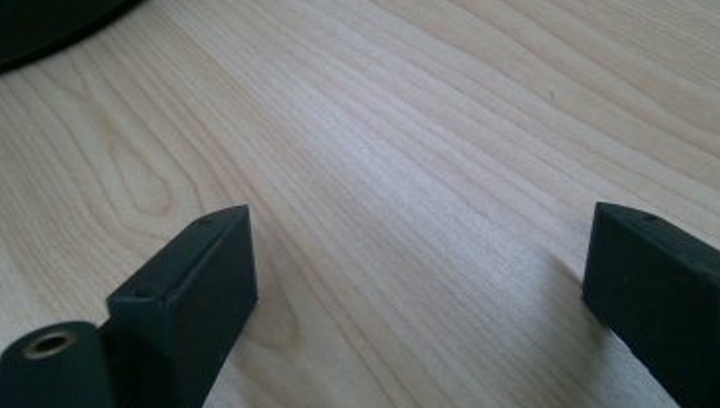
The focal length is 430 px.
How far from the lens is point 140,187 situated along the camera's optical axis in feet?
0.40

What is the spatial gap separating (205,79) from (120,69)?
2.9 centimetres

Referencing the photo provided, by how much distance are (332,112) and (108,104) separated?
70 mm

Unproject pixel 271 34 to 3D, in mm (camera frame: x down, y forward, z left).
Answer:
(-58, 147, 30)

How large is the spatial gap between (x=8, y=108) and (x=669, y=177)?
198mm

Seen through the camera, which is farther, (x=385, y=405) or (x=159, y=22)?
(x=159, y=22)

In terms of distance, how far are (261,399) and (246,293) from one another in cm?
2.4

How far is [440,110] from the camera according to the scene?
0.423 ft

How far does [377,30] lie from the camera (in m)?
0.15

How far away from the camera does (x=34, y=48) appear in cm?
14.1

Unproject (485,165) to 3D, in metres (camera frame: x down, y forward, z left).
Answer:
(-0.011, 0.119, -0.036)

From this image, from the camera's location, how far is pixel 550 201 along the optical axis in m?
0.11

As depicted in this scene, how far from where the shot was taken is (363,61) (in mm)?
140

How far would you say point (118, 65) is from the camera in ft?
0.47

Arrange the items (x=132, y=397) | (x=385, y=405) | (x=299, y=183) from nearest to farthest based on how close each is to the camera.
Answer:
1. (x=132, y=397)
2. (x=385, y=405)
3. (x=299, y=183)

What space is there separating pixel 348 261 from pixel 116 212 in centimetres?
6.5

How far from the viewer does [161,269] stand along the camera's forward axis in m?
0.07

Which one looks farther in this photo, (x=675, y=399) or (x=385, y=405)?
(x=385, y=405)

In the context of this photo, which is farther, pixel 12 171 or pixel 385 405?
pixel 12 171

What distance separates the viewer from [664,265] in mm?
67

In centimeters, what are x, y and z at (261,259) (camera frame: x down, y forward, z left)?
(1.4, 11.0, 2.5)

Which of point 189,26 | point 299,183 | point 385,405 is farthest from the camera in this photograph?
point 189,26

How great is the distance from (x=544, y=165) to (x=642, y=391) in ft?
0.20
